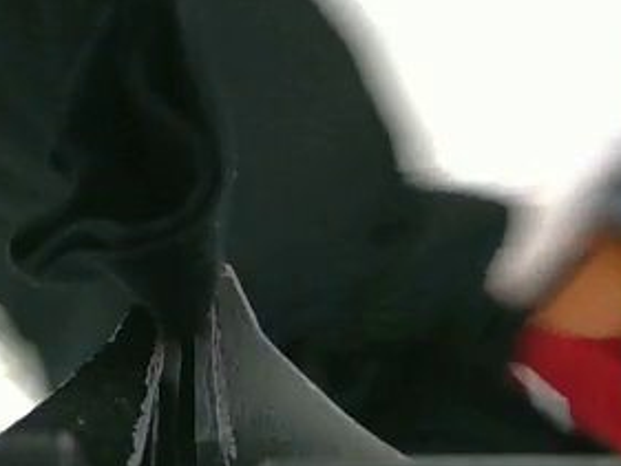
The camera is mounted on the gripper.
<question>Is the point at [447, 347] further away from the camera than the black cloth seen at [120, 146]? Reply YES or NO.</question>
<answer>YES</answer>
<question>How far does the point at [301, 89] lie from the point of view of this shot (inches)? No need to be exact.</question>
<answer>19 in</answer>
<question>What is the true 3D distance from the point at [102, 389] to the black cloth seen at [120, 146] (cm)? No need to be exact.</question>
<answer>9 cm</answer>
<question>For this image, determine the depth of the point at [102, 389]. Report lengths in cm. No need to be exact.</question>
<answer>9 cm</answer>
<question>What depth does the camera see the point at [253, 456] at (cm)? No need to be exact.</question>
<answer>7 cm</answer>
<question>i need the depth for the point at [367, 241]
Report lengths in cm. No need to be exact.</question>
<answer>58 cm</answer>
